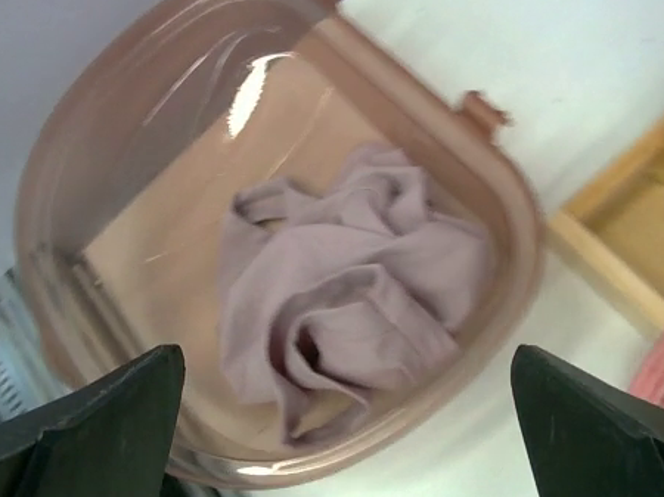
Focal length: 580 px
Between the surface at (x=96, y=232) and the surface at (x=558, y=168), the one that comes first in depth is the surface at (x=558, y=168).
The distance between the lens and the surface at (x=123, y=170) is 0.59 m.
The depth of the surface at (x=512, y=152) exceeds that of the surface at (x=337, y=279) by 0.09 m.
The estimated depth of the surface at (x=217, y=328) from the camera is 0.54 m.
From the lens, the surface at (x=536, y=74) is about 0.52 m away.
